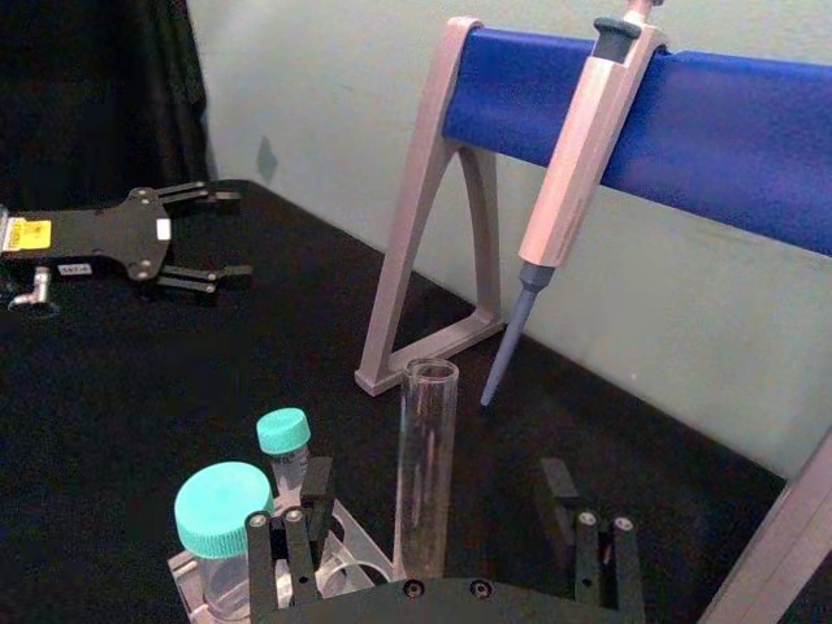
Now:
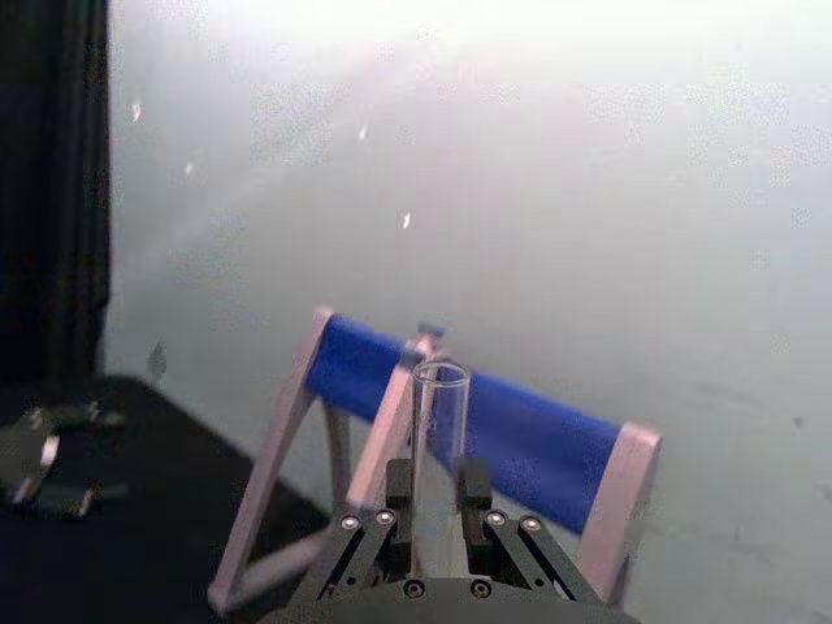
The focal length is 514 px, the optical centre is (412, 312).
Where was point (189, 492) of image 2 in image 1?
[320, 284]
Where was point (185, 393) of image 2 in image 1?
[300, 189]
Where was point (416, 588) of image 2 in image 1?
on the gripper
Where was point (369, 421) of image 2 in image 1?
[541, 162]
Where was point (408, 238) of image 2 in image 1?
out of view
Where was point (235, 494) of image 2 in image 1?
[368, 285]
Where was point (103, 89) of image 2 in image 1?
out of view
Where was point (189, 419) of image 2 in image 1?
[308, 215]
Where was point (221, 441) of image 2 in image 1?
[345, 235]
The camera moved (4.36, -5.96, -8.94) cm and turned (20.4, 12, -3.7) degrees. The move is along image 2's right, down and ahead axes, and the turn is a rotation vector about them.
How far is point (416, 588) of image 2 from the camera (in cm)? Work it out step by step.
In image 1: it moves with the camera, so can't triangulate
Depth ≈ 10.2 cm
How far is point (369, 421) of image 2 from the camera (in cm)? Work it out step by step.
In image 1: (541, 162)
Lens distortion: small
With the camera's turn undone = (541, 162) rotated by (-20.4, -12, 3.7) degrees = (430, 356)
Parallax in y = 356 - 421 = -65 px
Pixels from centre = 356 - 312 = 44 px
Depth = (focal length · move down - pixels from centre · move ahead) / parallax = (514 · (-5.96) - 44 · (-8.94)) / (-65) = (-3063.44 - (-393.36)) / (-65) = -2670.08 / (-65) = 41.1 cm
